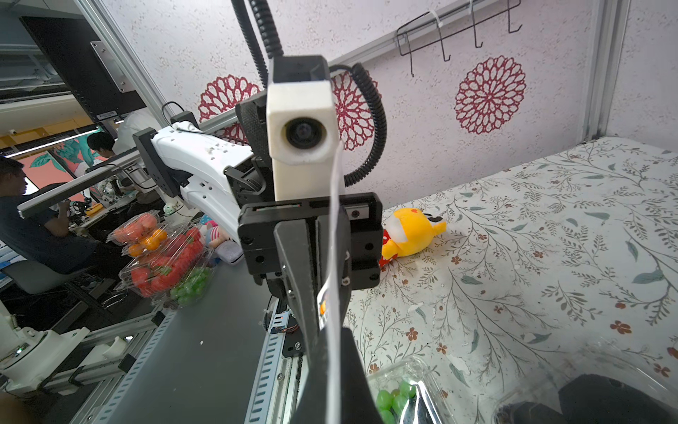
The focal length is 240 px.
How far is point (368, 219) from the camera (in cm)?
16.5
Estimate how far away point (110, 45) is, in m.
0.541
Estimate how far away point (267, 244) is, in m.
0.153
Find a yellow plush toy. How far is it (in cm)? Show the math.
Pixel: (410, 230)
Endpoints: (407, 208), (417, 252)
Span in the image = √((417 − 407)² + (252 − 208)²) = 45 px
Real span ≈ 8.6 cm
Distance = focal length × real span / span in the image = 240 × 8.6 / 45 = 45.9 cm
